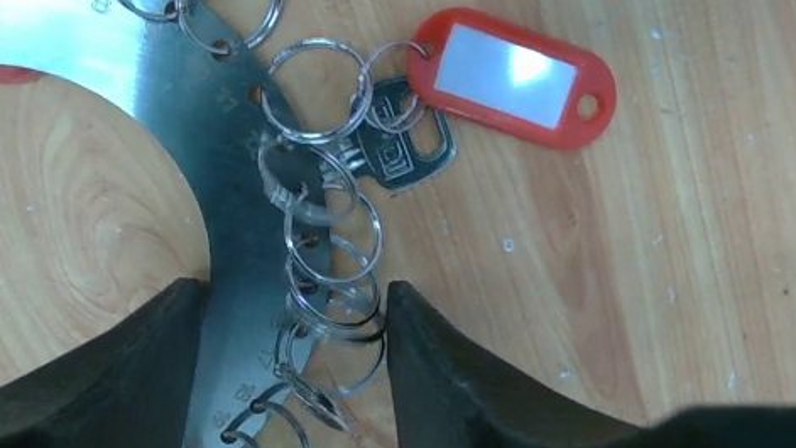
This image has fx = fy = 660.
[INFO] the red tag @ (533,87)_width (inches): 0.9
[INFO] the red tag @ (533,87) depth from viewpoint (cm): 14.1
